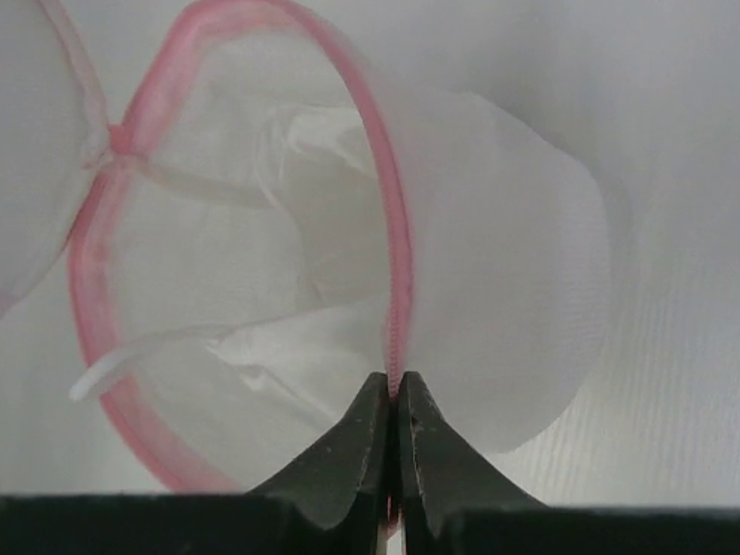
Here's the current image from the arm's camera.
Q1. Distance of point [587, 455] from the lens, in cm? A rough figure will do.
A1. 28

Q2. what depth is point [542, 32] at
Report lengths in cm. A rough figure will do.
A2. 29

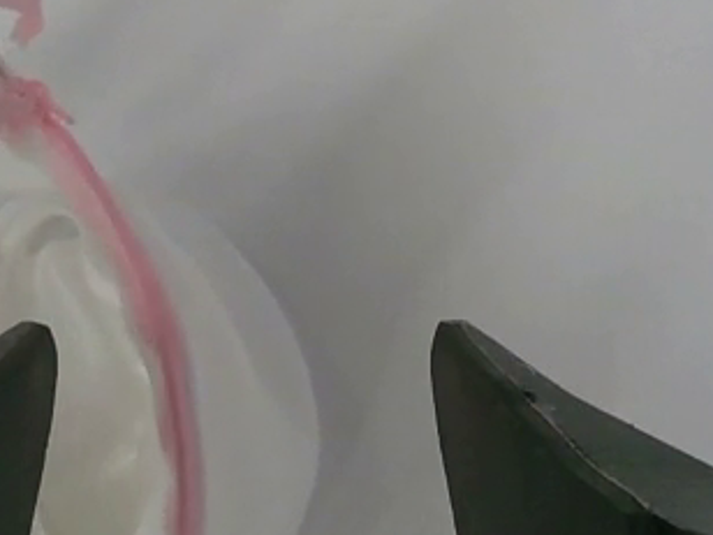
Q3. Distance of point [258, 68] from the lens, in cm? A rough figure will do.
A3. 33

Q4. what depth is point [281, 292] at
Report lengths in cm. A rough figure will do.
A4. 31

